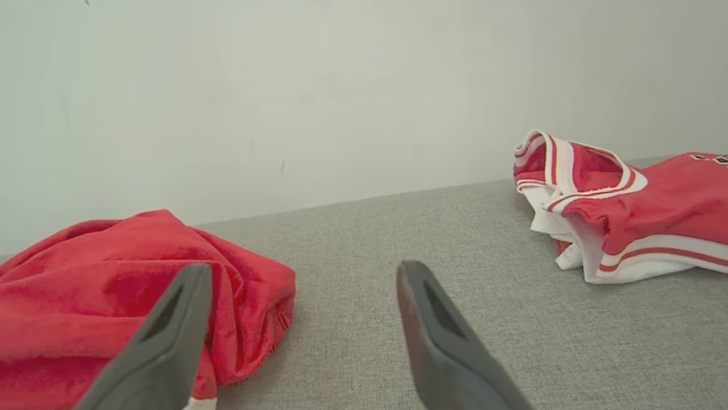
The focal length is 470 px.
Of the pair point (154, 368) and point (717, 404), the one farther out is point (717, 404).
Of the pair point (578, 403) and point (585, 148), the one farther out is point (585, 148).
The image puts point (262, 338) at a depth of 23.1 cm.
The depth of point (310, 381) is 23.8 cm.
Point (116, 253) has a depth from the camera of 20.7 cm.
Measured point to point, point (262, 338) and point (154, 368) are 16.4 cm apart.
